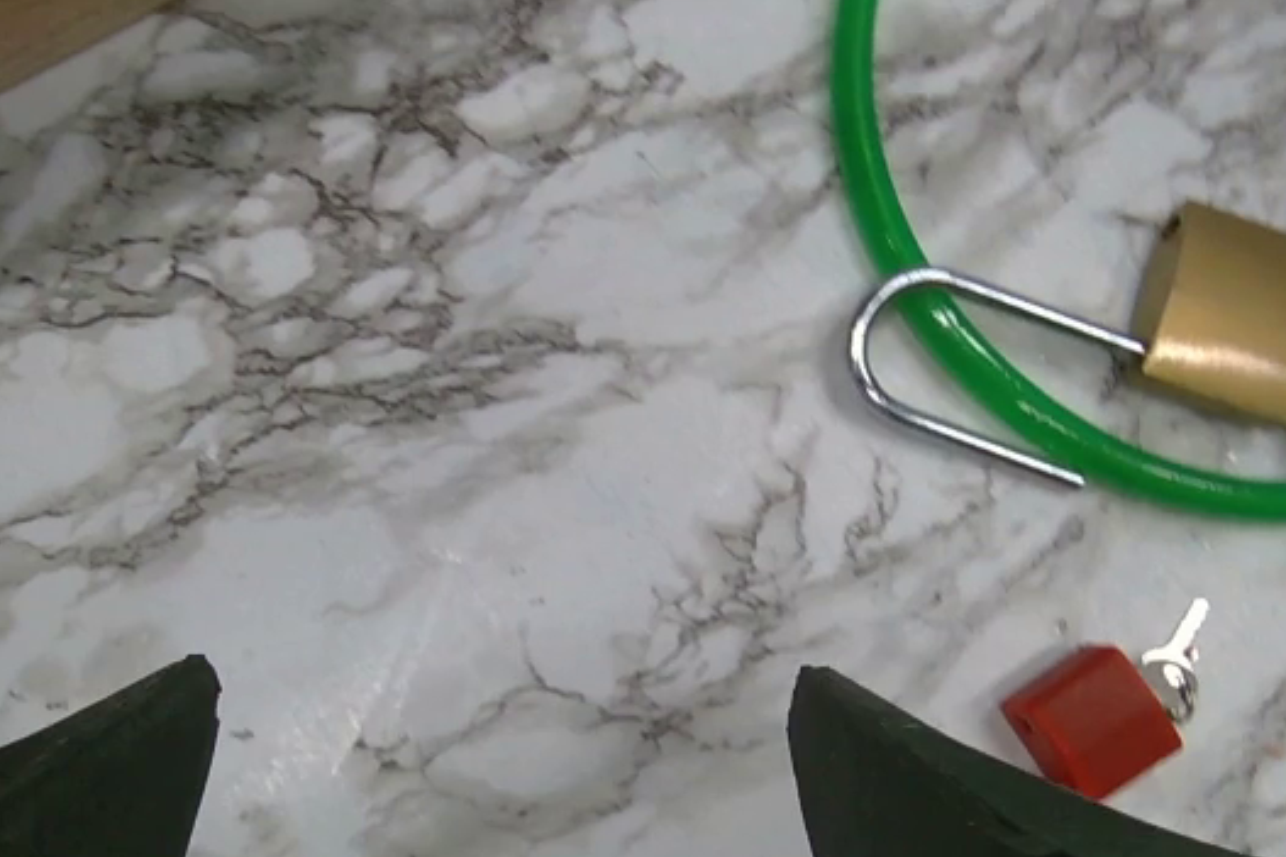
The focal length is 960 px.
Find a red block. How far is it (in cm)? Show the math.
Position in the image: (1089, 719)
Endpoints: (1055, 667), (1129, 780)
Size in pixels = √((1129 - 1055)² + (780 - 667)²) = 135 px
Physical size ≈ 3.4 cm
Depth = focal length × physical size / size in pixels = 960 × 3.4 / 135 = 24.2 cm
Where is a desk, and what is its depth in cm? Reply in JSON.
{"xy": [367, 465], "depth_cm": 27.8}
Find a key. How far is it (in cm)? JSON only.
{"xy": [1179, 653], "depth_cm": 27.0}
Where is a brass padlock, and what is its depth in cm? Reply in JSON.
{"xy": [1231, 345], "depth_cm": 26.5}
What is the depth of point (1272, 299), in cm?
26.5
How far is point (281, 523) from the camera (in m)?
0.276
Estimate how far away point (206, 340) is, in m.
0.284
